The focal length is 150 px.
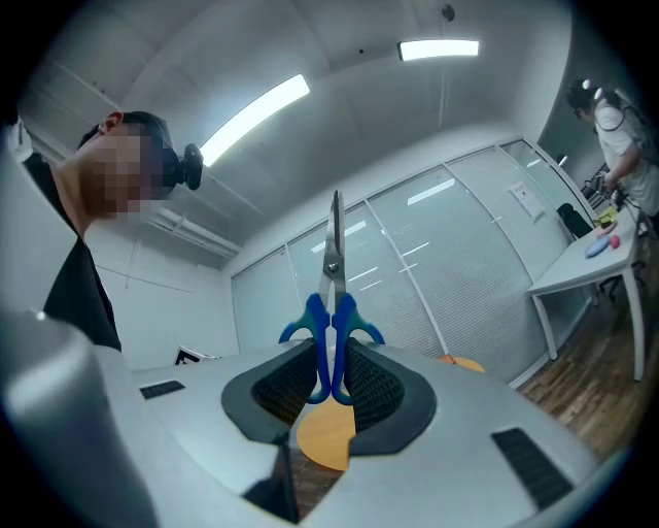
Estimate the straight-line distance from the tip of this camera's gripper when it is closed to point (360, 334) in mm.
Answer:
1335

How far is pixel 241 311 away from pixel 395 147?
303.1cm

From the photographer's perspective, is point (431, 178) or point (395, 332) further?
point (431, 178)

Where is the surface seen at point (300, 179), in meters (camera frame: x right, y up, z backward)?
(-0.451, 1.239, -2.173)

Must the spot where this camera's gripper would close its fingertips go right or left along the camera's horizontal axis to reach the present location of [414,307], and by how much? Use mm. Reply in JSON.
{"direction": "right", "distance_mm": 717}

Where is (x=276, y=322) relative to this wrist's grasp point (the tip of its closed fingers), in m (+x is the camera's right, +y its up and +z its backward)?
(-0.583, -0.612, -1.495)

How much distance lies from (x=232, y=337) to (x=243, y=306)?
1.453 ft

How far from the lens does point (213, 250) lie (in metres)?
1.907

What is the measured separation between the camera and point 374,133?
197.8 centimetres

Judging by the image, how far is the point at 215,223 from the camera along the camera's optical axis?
87.91 inches

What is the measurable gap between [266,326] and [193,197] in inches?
83.27

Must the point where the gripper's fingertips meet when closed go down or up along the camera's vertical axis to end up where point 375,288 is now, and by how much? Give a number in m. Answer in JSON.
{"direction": "down", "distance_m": 0.185}

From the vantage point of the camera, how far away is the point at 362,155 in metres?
1.915

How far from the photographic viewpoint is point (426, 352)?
41.08 inches

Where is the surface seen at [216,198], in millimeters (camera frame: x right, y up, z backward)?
(-1707, 956, -1948)

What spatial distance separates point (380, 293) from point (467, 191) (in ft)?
4.777

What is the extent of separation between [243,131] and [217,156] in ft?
1.098

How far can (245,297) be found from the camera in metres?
1.870

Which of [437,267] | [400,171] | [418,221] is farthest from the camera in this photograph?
[400,171]

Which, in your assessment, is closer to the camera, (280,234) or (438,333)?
(438,333)

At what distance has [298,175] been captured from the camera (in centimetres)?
221.1

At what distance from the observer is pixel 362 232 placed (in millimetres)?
1571

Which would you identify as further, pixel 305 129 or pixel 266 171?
pixel 266 171

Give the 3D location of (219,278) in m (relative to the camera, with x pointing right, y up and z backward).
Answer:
(-1.653, -0.256, -2.046)

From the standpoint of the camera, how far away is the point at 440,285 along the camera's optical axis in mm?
1150

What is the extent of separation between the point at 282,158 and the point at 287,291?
1.885 meters

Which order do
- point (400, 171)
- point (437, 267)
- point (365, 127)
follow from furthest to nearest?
point (365, 127) → point (400, 171) → point (437, 267)
